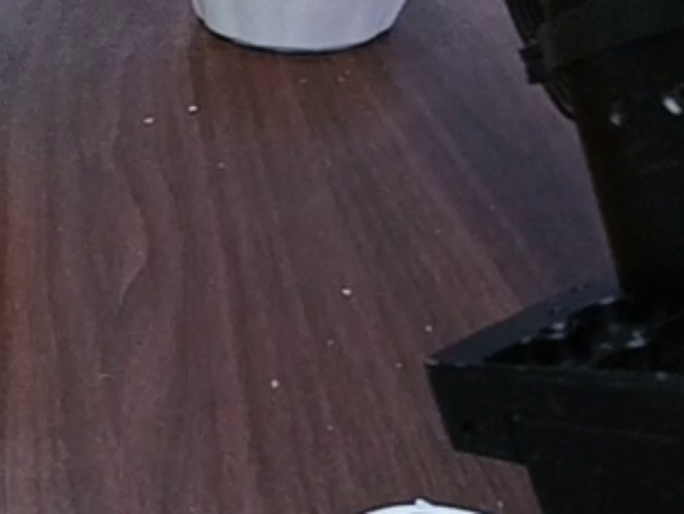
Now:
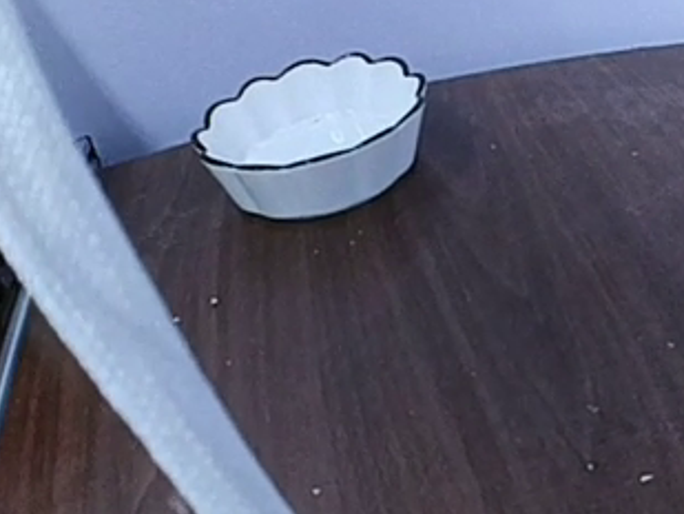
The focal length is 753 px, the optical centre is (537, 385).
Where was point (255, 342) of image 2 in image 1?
[248, 150]
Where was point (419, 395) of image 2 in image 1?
[441, 218]
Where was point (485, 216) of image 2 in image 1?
[472, 80]
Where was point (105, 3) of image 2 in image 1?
out of view
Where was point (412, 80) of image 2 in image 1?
out of view
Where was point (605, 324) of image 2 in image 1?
hidden
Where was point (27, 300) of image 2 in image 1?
out of view
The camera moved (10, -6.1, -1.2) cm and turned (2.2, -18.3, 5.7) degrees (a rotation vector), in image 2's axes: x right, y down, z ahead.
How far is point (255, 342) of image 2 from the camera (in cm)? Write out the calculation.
Match in image 1: (248, 150)
Lens distortion: too large to triangulate
Estimated depth ≈ 33.9 cm
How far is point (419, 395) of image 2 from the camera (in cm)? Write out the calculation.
Match in image 1: (441, 218)
Lens distortion: small
Corrected for the turn = (441, 218) rotated by (-2.2, 18.3, -5.7) degrees = (668, 245)
Disparity in x = 668 - 419 = 249 px
Pixels from centre = 668 - 537 = 131 px
Depth = (focal length * move right - pixels from centre * move ahead) / disparity = (753 * 10 - 131 * (-1.2)) / 249 = (7530 - (-157.2)) / 249 = 7687.2 / 249 = 30.9 cm
